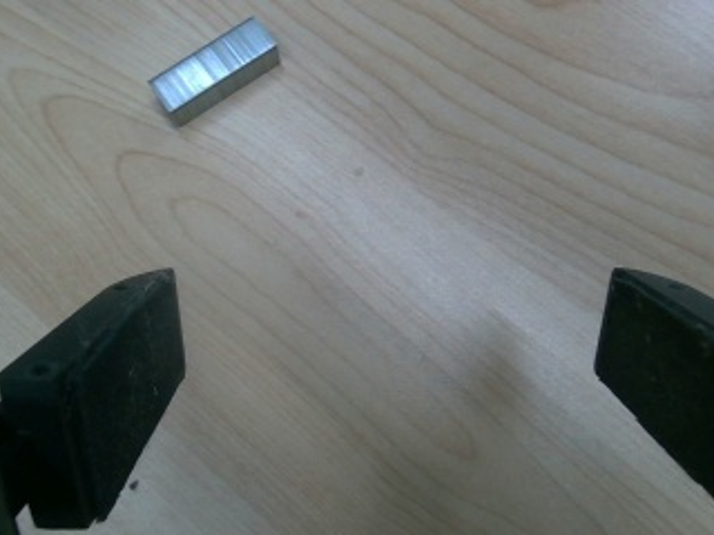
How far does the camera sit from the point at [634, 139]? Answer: 14.0 cm
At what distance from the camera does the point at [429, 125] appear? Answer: 14.0 cm
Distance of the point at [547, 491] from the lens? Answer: 11.8 cm
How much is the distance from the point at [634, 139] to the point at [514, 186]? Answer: 3.9 cm
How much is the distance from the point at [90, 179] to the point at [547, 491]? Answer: 14.6 cm
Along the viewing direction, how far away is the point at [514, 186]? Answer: 13.6 cm
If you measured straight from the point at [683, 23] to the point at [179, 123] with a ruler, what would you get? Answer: 15.5 cm
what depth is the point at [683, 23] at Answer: 14.8 cm
